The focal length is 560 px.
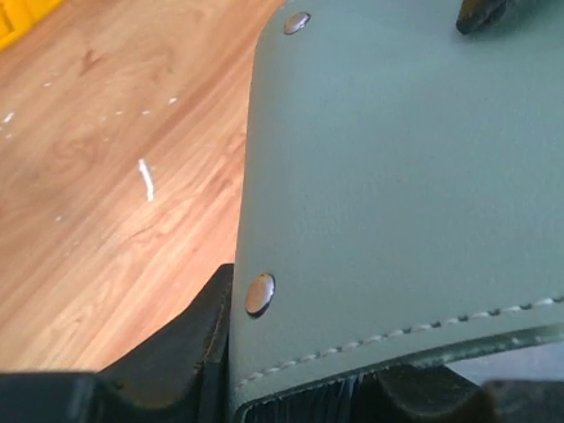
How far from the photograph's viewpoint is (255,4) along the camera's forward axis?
519 mm

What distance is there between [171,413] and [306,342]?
0.073ft

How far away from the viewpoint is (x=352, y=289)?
0.075m

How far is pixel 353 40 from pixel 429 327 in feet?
0.195

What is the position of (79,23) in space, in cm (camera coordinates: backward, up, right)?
(-42.9, 14.4, -15.6)

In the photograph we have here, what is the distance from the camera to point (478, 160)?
0.080 meters

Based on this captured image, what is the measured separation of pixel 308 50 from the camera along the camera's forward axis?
0.108m

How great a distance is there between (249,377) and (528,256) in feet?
0.129

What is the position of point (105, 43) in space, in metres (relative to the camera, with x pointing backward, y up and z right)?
(-0.439, 0.132, -0.138)

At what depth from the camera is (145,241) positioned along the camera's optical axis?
1.426 ft

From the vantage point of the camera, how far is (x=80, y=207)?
41.2cm

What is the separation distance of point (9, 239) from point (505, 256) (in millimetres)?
382

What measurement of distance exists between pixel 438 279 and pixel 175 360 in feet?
0.137

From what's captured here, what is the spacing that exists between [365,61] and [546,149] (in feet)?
0.122

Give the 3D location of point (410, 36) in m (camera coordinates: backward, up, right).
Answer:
(-0.101, 0.032, 0.024)

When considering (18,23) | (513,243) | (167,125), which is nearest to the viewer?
(513,243)

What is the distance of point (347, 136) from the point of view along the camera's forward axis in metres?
0.091

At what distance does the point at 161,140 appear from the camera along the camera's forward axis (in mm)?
452

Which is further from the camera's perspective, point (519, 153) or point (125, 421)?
point (519, 153)

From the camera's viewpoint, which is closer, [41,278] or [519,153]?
[519,153]

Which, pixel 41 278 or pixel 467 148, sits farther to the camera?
pixel 41 278

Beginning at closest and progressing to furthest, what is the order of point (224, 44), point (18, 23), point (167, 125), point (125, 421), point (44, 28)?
point (125, 421) → point (18, 23) → point (44, 28) → point (167, 125) → point (224, 44)

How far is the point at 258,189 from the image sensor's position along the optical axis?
0.095m
